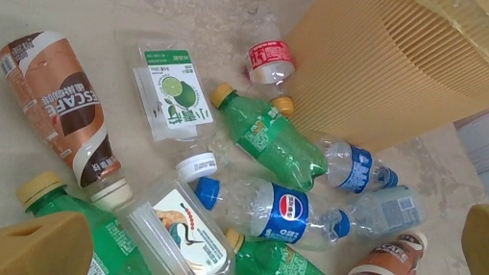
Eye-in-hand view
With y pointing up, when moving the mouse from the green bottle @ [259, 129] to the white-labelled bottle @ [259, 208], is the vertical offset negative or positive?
Negative.
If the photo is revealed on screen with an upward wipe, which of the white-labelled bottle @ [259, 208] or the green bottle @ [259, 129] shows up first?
The white-labelled bottle.
